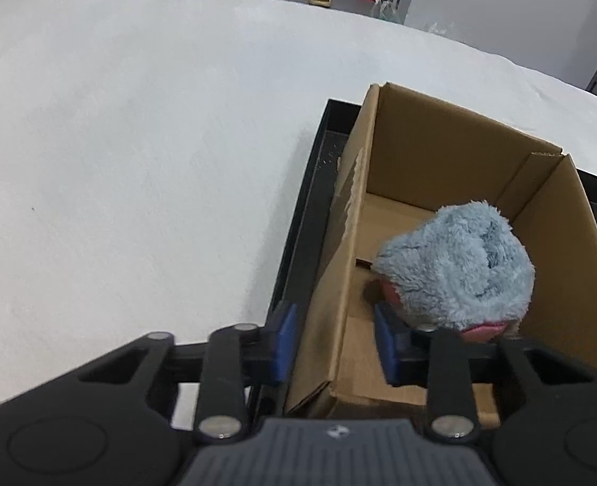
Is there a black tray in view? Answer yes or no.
yes
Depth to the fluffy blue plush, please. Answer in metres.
approximately 0.192 m
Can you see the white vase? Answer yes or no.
no
